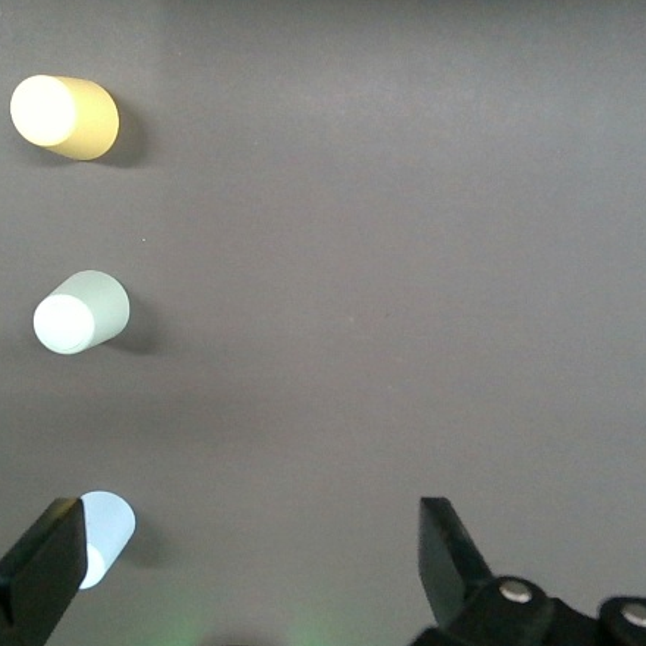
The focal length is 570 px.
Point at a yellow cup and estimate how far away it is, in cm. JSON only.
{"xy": [63, 113], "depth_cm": 47.0}
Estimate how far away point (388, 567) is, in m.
0.668
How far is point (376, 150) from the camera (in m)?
0.554
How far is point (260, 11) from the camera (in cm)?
52.5
